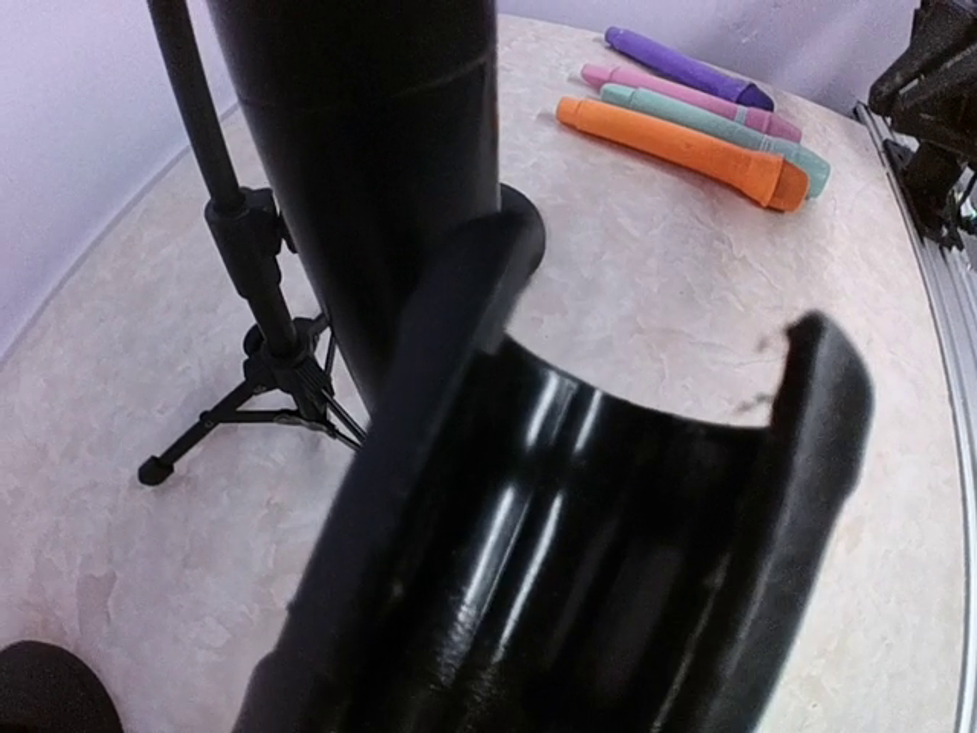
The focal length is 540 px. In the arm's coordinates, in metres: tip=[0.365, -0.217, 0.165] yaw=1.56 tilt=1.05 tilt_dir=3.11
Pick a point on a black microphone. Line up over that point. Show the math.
Black microphone: pixel (368, 153)
Going straight down, the gripper lands at: (487, 666)
Offset right in the image ~ -0.016 m
Offset up in the image ~ 0.045 m
Image right, in the arm's axes = (cos(yaw), sin(yaw)) = (cos(1.56), sin(1.56)) = (0.011, 1.000)
Image up, in the arm's axes = (-sin(yaw), cos(yaw)) = (-1.000, 0.011)
Move = offset right * image right + offset up * image up = -0.016 * (0.011, 1.000) + 0.045 * (-1.000, 0.011) = (-0.045, -0.016) m
Goal = tip + move = (0.365, -0.217) + (-0.045, -0.016) = (0.320, -0.233) m
Distance to move = sqrt((-0.045)**2 + (-0.016)**2) = 0.048 m
Lined up already (within 0.02 m)? 0.048 >= 0.02, so no
